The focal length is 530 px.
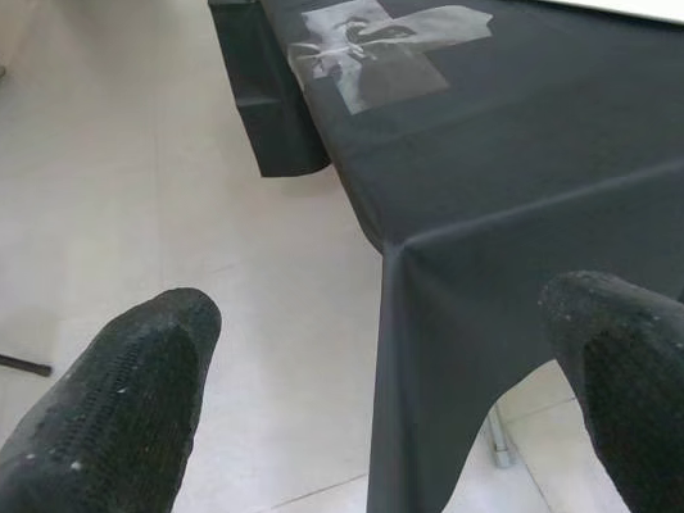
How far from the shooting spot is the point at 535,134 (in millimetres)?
275

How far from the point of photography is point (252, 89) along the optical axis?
1.040m

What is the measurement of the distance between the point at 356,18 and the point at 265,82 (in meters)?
0.660

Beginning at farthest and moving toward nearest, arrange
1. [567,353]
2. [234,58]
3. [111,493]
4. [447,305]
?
[234,58] > [447,305] > [567,353] > [111,493]

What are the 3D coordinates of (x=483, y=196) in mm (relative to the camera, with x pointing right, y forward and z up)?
(69, 253, 29)

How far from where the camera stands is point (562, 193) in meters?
0.248

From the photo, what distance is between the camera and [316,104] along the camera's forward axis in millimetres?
341

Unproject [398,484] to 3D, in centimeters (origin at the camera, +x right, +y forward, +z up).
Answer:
(3.6, 33.3, -14.3)

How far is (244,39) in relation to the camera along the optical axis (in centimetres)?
95.8

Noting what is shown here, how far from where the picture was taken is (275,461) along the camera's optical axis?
89.6 centimetres

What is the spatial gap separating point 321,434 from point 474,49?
735mm

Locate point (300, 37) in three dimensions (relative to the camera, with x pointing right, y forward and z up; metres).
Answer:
(-0.032, 0.396, 0.169)

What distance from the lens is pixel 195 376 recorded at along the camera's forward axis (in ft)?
0.279

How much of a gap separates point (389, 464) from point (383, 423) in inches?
1.36

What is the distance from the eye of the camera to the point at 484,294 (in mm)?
272

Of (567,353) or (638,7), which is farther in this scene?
(638,7)

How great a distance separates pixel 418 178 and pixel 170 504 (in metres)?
0.216

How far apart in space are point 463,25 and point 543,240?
0.625 ft

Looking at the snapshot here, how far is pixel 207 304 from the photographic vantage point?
0.307 feet

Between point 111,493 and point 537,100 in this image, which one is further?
point 537,100

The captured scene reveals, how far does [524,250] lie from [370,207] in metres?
0.080

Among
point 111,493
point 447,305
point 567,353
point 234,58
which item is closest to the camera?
point 111,493

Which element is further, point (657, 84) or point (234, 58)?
point (234, 58)
